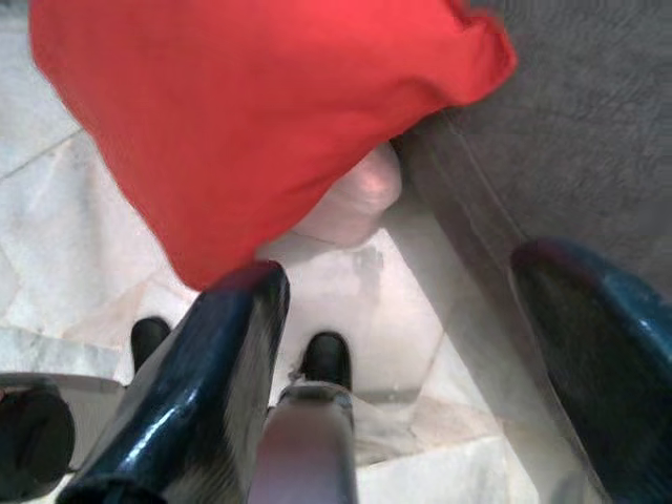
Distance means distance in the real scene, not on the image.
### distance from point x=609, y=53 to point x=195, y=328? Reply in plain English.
I'd say 9.8 inches.

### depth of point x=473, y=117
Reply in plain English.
It's 9.8 inches away.

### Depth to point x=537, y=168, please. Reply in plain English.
9.6 inches.

